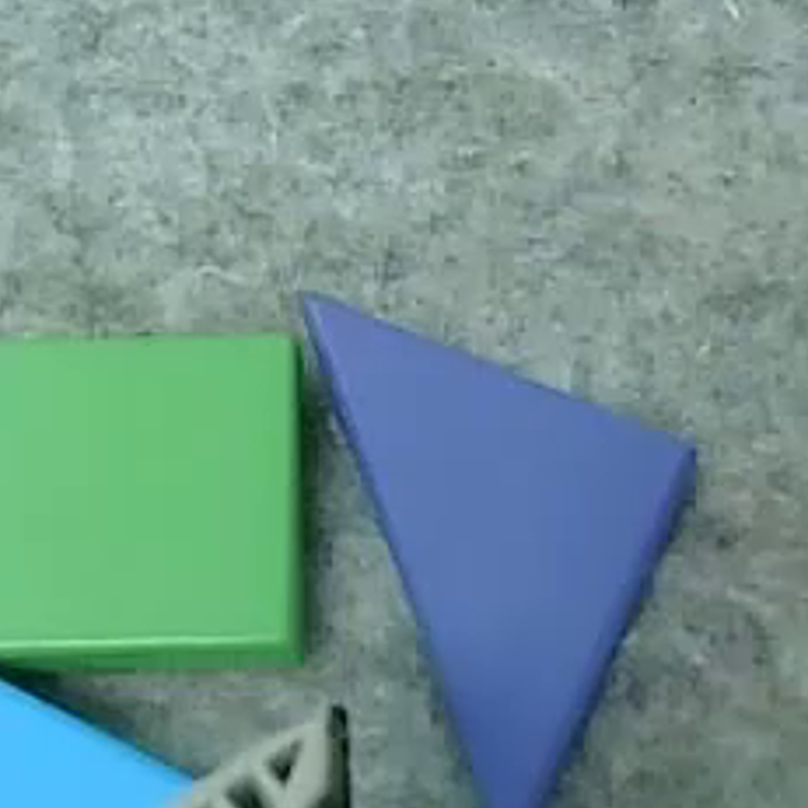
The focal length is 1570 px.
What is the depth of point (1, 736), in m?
0.150
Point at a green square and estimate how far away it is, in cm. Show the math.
Position in the image: (127, 498)
Edge pixels: (127, 337), (127, 669)
Size in the image = 669 - 337 = 332 px
Physical size: about 3.6 cm
Depth = focal length * physical size / size in the image = 1570 * 3.6 / 332 = 17.0 cm
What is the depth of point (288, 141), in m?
0.194
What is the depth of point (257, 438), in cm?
16.4
